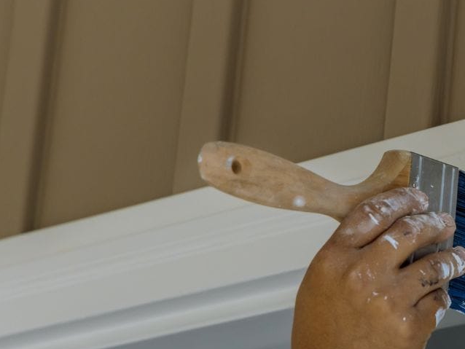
From the viewpoint of this photo, the metal ferrule at pixel <436, 191> is 45.7 inches away.
Measured from the camera, the paintbrush at pixel <449, 189> is 45.8 inches away.
Looking through the camera, the wooden paintbrush handle at pixel <293, 179> is about 43.5 inches away.
